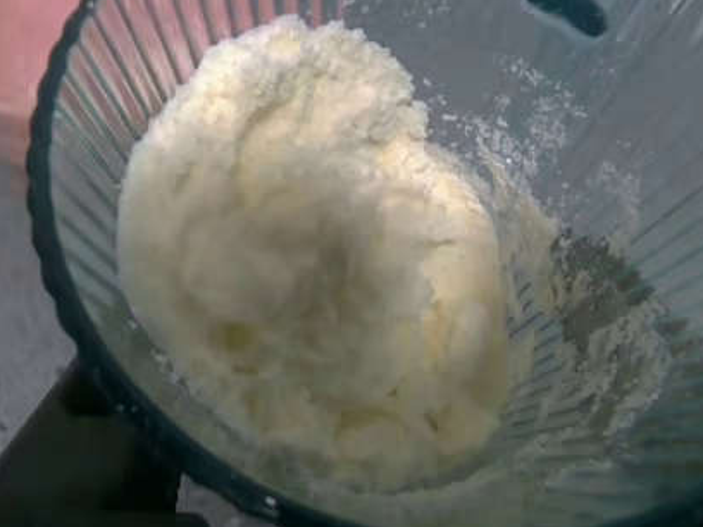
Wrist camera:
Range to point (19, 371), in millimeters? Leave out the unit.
187
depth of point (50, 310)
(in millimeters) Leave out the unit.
200
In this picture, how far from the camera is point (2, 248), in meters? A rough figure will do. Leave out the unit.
0.21
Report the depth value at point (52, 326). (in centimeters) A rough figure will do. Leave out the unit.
20
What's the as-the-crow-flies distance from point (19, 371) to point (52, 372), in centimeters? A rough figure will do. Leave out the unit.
1
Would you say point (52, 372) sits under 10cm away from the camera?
No.
